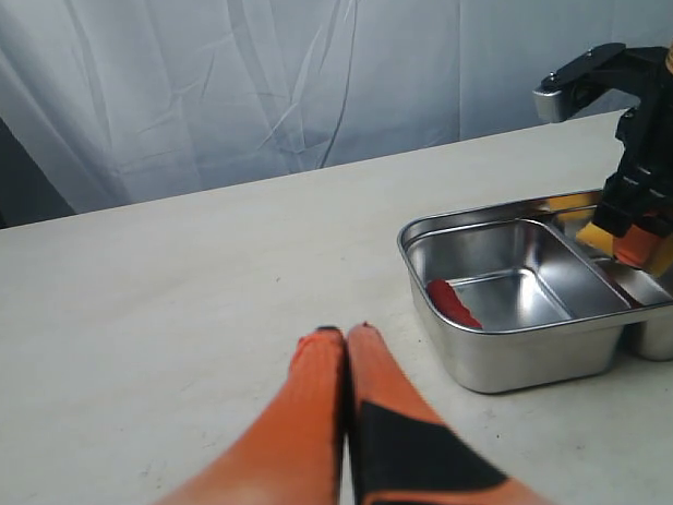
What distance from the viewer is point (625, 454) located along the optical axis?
29.8 cm

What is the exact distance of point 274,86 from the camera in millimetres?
680

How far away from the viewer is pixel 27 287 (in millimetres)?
513

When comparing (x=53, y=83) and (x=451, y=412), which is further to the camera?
(x=53, y=83)

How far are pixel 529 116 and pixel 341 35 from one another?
0.304 m

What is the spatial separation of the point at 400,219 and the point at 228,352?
232 millimetres

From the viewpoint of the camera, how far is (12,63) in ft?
1.989

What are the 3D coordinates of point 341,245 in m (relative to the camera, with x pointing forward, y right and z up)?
(0.514, 0.005, 0.006)

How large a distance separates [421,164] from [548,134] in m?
0.186

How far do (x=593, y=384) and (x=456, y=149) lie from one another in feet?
1.366

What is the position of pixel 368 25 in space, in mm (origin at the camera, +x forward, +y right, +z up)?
(666, 40, 286)

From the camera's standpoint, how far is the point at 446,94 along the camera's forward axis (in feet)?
2.399

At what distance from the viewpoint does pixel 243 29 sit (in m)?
0.638

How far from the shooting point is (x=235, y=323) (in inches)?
16.85

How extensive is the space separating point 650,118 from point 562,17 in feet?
1.632

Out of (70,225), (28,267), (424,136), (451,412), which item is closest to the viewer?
(451,412)

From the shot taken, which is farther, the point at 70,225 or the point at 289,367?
the point at 70,225

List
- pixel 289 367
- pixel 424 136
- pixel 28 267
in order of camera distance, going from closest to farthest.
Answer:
1. pixel 289 367
2. pixel 28 267
3. pixel 424 136

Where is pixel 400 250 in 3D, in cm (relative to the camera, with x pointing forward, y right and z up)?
(39.2, 4.7, 0.2)

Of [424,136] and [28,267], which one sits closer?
[28,267]

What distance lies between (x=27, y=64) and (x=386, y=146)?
45.0 cm

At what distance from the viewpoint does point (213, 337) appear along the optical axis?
0.417m

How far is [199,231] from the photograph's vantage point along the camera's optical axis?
571 millimetres
